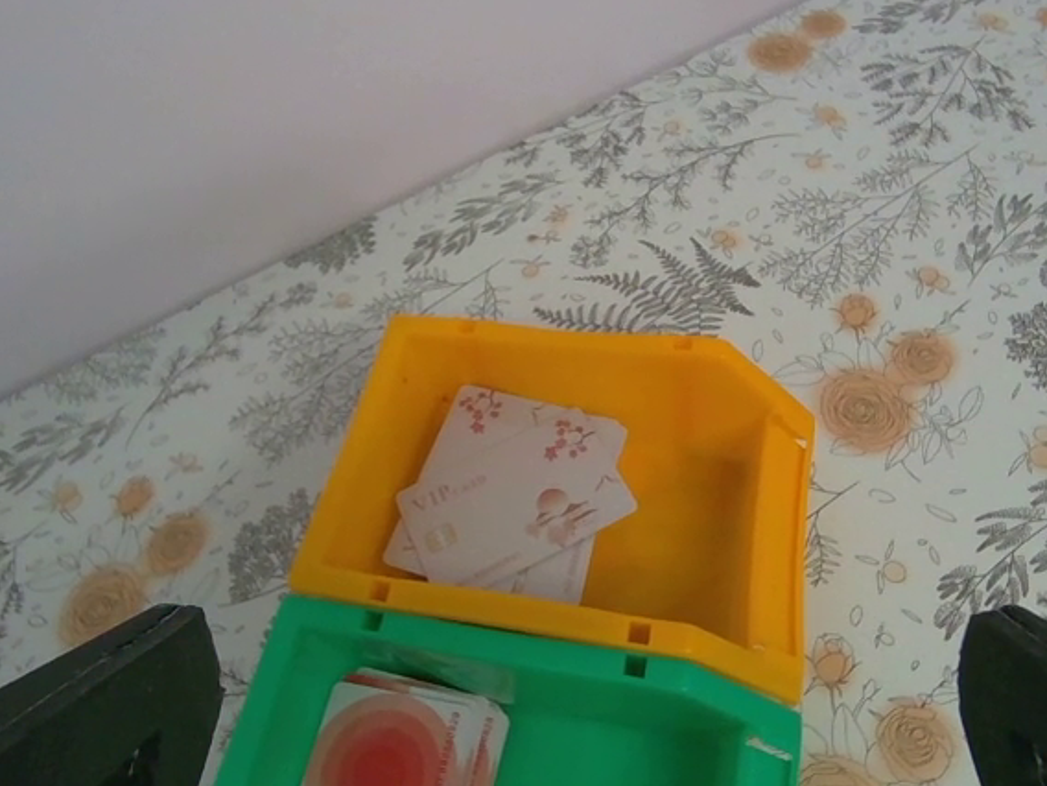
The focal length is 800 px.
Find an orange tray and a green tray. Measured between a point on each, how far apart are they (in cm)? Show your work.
Orange tray: pixel (694, 595), depth: about 33.4 cm
Green tray: pixel (638, 733), depth: about 30.6 cm
Gap across the image: about 5.2 cm
Depth gap = 33.4 - 30.6 = 2.8 cm
Total distance = sqrt(gap across the image^2 + depth gap^2) = sqrt(5.2^2 + 2.8^2) = 5.9 cm
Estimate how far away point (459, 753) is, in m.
0.278
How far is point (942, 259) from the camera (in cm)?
41.4
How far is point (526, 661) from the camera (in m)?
0.255
